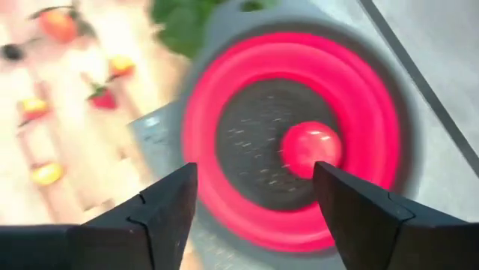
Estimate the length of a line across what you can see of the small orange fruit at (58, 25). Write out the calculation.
True span ≈ 4.4 cm
Endpoints: (48, 35), (68, 16)
Span in pixels = √((68 − 48)² + (35 − 16)²) = 28 px
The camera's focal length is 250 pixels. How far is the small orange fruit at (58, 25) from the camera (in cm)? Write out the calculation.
Depth = focal length × true span / span in pixels = 250 × 4.4 / 28 = 39.3 cm
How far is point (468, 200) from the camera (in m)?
0.427
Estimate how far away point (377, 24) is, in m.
0.474
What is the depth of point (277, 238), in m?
0.191
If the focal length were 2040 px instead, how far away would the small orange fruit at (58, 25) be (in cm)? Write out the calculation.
Depth = focal length × true span / span in pixels = 2040 × 4.4 / 28 = 320.6 cm
